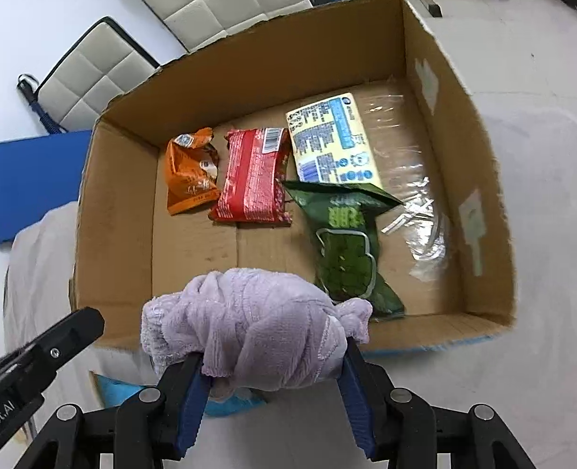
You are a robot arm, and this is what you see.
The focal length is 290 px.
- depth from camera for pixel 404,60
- 23.6 centimeters
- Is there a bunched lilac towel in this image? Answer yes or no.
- Yes
